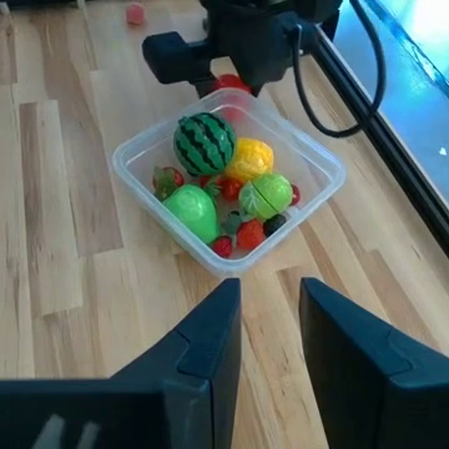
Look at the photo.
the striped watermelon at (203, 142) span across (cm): 6.0
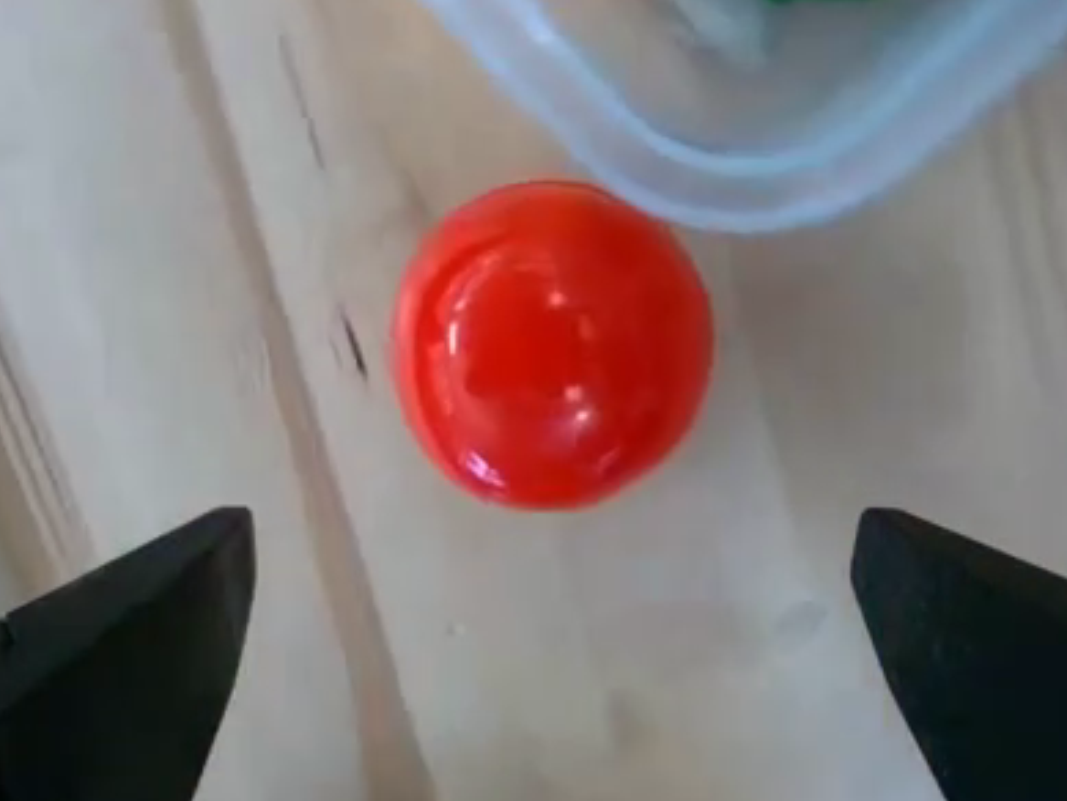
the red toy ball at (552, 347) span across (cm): 5.3
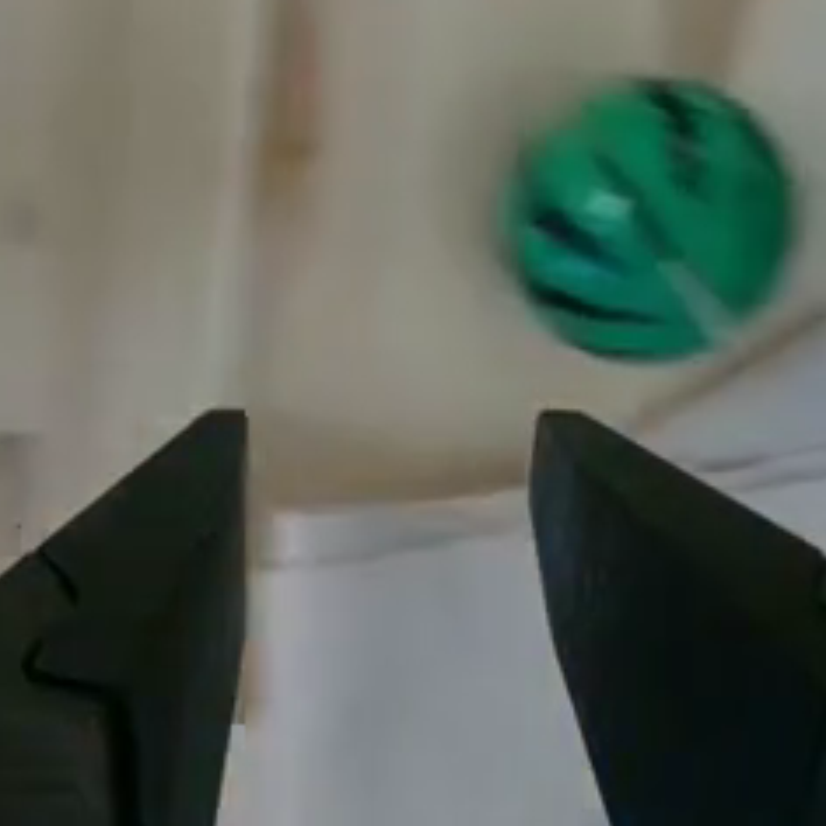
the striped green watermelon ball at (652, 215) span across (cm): 5.8
